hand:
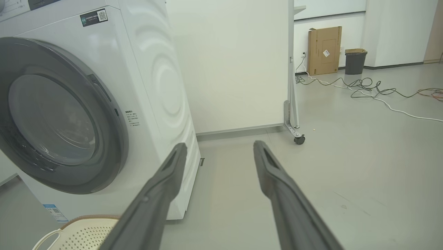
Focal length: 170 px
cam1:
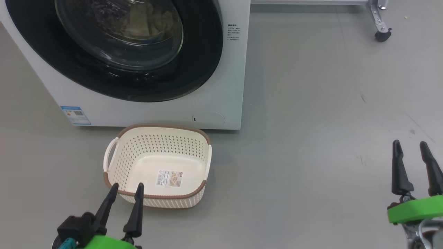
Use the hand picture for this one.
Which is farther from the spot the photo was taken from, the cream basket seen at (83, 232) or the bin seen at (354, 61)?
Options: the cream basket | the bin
the bin
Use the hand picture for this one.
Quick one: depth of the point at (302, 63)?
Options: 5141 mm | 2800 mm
2800 mm
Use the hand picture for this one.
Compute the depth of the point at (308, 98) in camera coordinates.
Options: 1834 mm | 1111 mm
1834 mm
